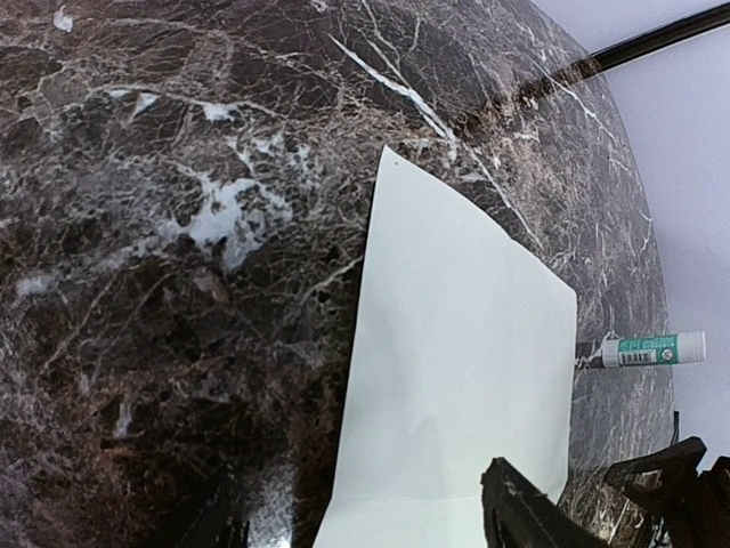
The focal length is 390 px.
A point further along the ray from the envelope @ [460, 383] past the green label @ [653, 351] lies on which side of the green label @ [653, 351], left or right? Right
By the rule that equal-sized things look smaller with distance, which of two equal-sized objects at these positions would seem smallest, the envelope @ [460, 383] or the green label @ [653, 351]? The green label
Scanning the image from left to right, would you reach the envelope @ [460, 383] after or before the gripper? After
